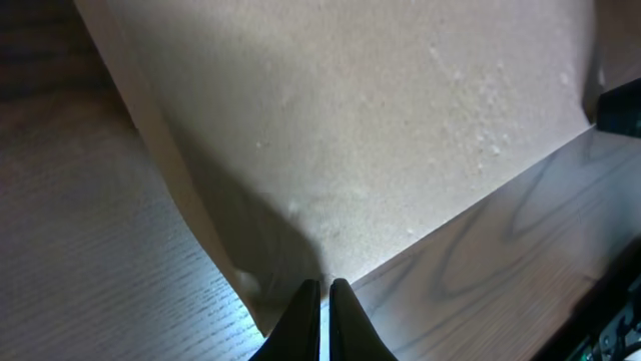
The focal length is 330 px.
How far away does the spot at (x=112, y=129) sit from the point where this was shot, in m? 0.160 m
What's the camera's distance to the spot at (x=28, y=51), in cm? 14.3 cm
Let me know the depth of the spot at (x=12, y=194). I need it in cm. 14.6 cm
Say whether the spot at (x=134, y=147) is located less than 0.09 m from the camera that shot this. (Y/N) N
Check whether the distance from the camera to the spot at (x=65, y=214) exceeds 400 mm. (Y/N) N
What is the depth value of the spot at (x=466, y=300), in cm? 28.9 cm
